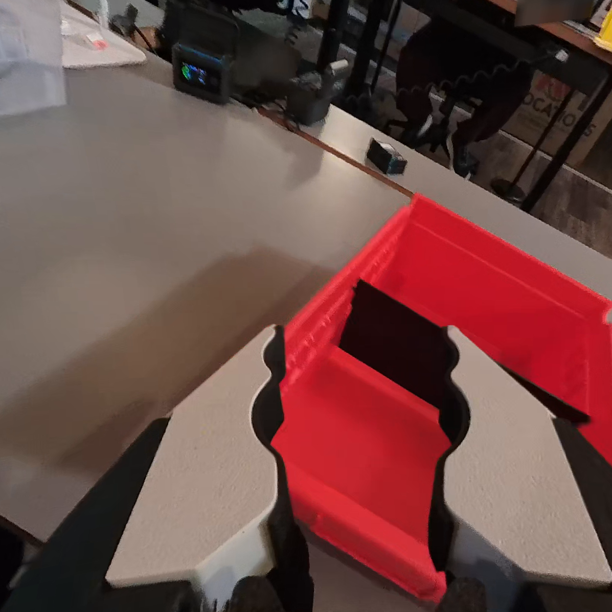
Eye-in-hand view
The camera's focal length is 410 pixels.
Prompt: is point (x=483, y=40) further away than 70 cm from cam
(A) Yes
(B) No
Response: A

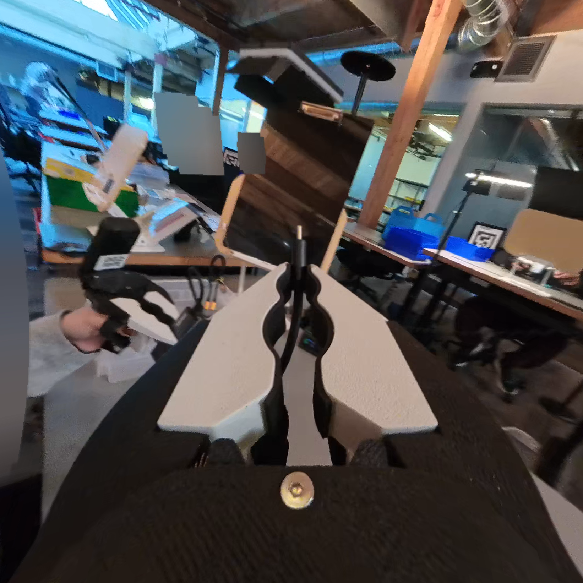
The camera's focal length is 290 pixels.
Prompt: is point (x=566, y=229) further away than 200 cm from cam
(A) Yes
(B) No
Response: B

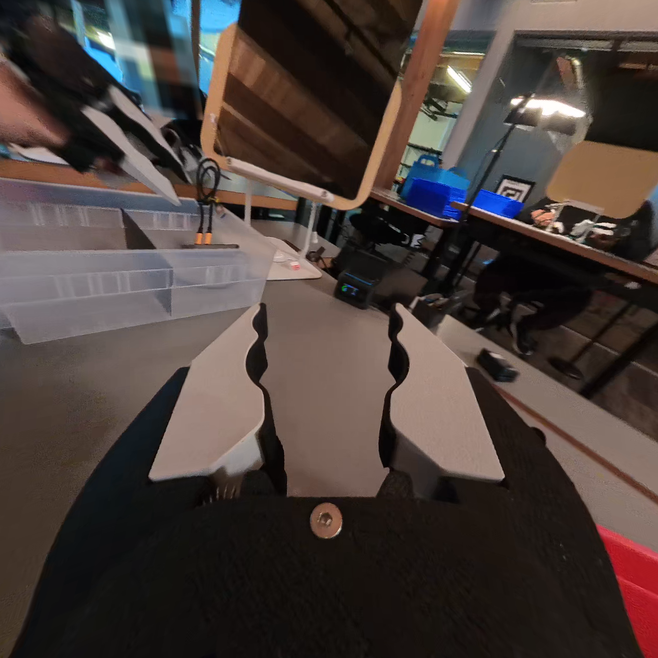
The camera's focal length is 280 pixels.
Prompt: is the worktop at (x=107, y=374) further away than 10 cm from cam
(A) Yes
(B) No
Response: A

